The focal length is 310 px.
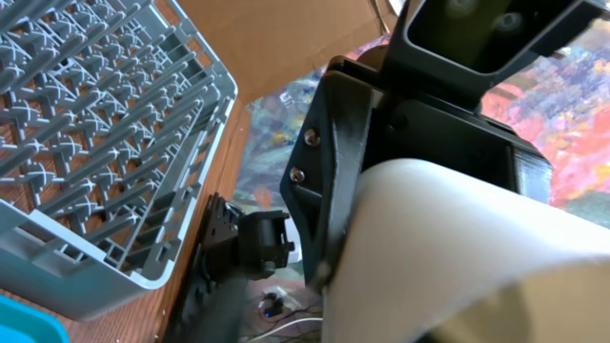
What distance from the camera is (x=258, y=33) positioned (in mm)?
773

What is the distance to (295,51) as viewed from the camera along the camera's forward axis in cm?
79.9

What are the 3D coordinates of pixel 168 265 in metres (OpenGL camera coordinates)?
(-0.146, -0.099, -0.327)

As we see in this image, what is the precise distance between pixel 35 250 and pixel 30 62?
0.771 ft

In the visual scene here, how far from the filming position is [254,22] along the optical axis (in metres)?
0.756

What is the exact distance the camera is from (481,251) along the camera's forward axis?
6.6cm

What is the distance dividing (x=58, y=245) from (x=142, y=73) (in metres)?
0.344

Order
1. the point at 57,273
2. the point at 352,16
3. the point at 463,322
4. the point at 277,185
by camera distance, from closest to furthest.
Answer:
1. the point at 463,322
2. the point at 57,273
3. the point at 352,16
4. the point at 277,185

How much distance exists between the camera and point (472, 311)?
0.058 meters

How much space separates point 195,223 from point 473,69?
0.488m

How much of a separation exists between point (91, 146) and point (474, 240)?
1.494 feet

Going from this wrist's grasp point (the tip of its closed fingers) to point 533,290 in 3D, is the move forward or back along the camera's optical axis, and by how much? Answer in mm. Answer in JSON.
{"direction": "back", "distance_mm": 37}

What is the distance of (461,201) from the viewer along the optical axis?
0.080 meters

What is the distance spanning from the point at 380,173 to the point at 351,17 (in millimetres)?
746

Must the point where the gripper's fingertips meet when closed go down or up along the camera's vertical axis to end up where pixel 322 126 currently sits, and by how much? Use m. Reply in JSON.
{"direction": "up", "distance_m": 0.051}

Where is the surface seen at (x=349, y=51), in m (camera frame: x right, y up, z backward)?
(0.112, 0.309, -0.795)

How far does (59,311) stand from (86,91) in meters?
0.269

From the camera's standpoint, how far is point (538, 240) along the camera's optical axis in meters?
0.065

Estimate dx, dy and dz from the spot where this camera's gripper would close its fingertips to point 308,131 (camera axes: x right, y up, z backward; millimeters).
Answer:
(2, 50, -30)

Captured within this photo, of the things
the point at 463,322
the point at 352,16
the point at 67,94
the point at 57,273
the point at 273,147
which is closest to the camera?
the point at 463,322

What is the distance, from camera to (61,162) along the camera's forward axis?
35.7cm

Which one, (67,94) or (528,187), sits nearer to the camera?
(528,187)

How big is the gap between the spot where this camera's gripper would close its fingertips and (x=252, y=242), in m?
0.333

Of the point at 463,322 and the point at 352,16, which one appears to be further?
the point at 352,16

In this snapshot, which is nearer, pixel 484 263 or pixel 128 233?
pixel 484 263

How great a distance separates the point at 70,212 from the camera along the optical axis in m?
0.344

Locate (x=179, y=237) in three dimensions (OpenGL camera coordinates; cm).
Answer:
(-14.5, -7.6, -35.5)
